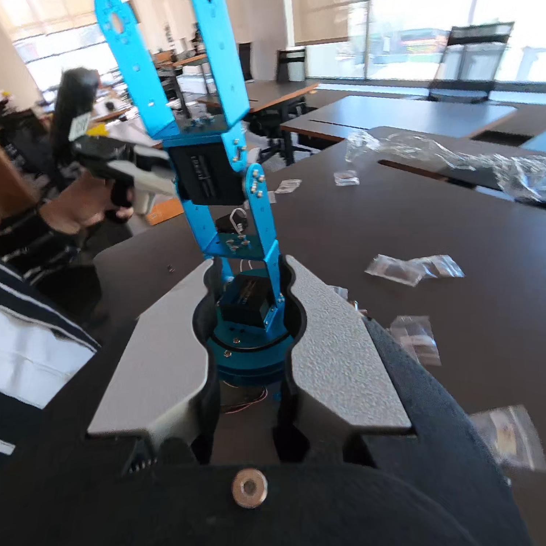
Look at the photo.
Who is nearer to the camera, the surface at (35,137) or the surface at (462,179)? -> surface at (462,179)
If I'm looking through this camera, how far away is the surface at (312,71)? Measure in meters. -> 4.82
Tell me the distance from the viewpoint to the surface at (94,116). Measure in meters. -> 3.27
